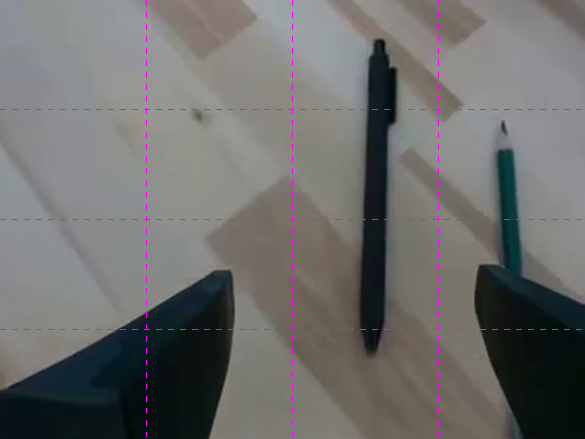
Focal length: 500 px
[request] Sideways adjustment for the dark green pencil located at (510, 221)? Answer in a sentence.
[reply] That's 3 inches to the right.
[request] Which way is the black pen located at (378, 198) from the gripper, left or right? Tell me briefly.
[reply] right
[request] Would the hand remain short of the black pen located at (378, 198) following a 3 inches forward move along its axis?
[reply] yep
